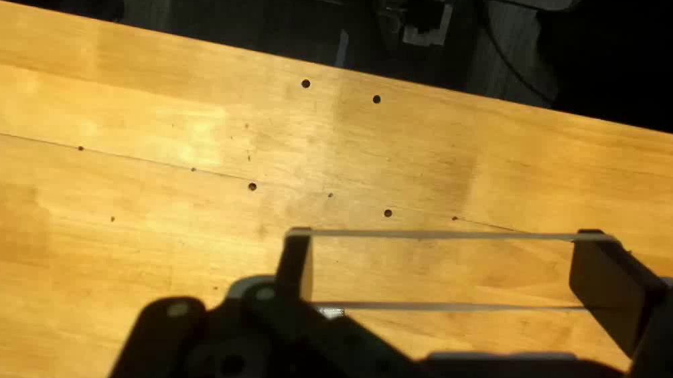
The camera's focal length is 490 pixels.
Taking depth into account, the spot at 437,224 and the spot at 461,299 are 10.2 centimeters apart.
Along the camera's viewing axis, the spot at 455,291 is 59.4 centimeters out.
Between the spot at 17,343 and the spot at 138,127, the distance is 32.1 centimeters.
The estimated distance from the spot at 359,273 to the spot at 455,291 is 11.7 centimeters.
Between the spot at 17,343 and the spot at 76,54, the one lying at greater depth is the spot at 17,343.
The camera depth at the spot at 461,299 is 59.7 centimeters.
